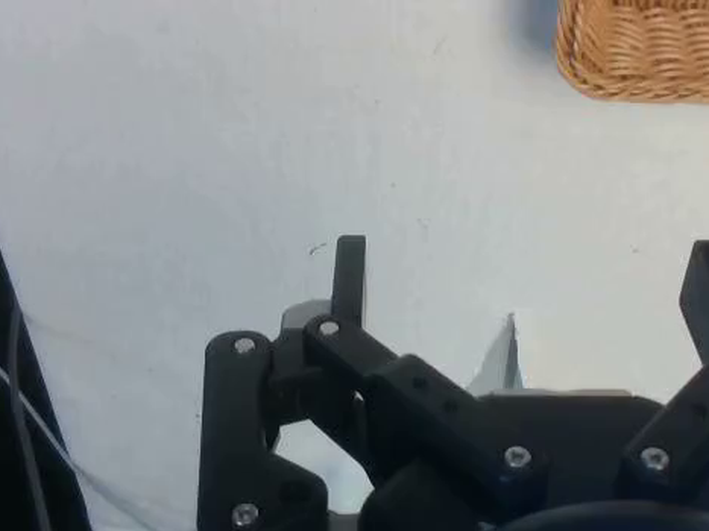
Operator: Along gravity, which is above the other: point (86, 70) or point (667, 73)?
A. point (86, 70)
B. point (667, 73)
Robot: B
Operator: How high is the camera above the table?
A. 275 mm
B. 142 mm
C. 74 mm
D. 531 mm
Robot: D
